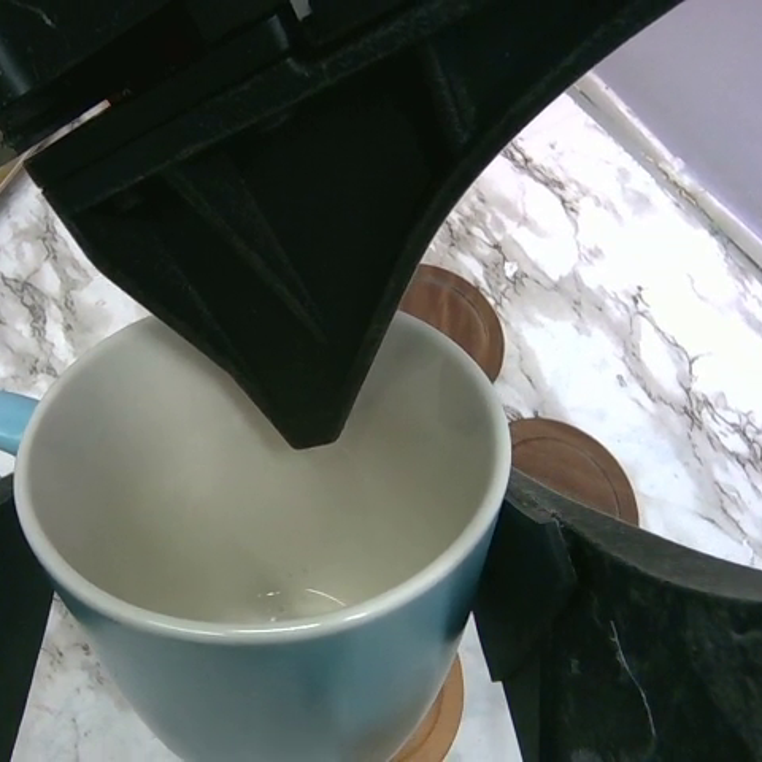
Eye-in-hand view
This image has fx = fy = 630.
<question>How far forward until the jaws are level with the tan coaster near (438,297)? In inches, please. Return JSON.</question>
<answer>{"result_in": 7.1}</answer>
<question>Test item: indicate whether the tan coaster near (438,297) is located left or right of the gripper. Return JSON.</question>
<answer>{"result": "right"}</answer>
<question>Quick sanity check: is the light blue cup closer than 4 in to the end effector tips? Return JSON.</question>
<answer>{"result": true}</answer>
